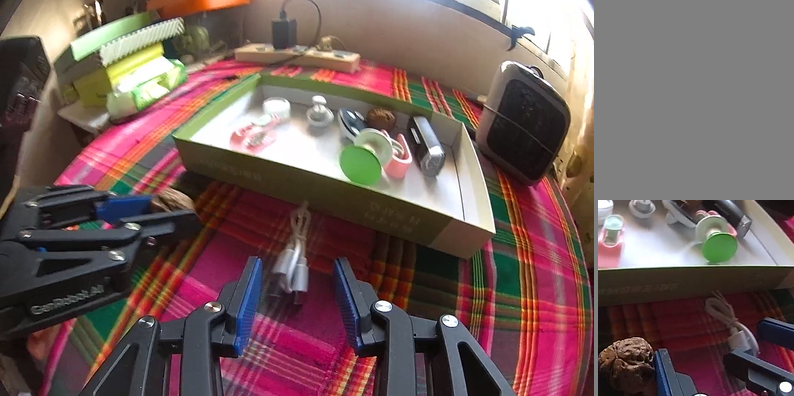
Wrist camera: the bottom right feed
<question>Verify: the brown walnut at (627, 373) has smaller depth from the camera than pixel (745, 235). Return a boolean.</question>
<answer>True</answer>
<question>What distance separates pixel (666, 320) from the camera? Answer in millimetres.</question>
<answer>155 mm</answer>
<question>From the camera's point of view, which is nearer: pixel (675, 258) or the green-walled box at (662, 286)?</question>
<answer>The green-walled box at (662, 286)</answer>
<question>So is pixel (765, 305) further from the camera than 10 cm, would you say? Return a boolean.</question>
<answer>True</answer>
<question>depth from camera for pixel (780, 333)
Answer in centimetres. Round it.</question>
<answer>16 cm</answer>
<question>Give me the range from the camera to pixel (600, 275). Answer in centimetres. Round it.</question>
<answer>11 cm</answer>
